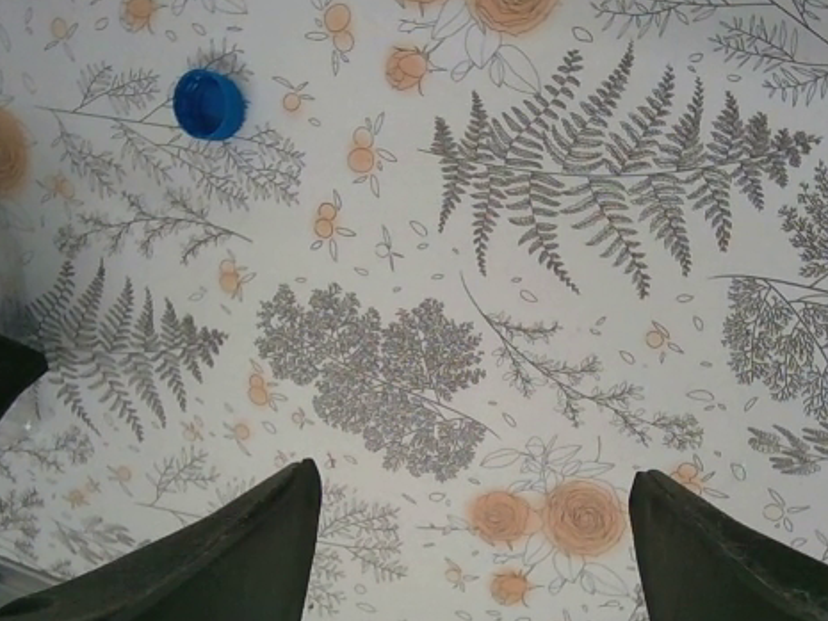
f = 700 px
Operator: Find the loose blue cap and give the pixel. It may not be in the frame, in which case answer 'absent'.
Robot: <209, 104>
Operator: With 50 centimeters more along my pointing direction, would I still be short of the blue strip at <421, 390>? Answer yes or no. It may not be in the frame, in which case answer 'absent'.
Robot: absent
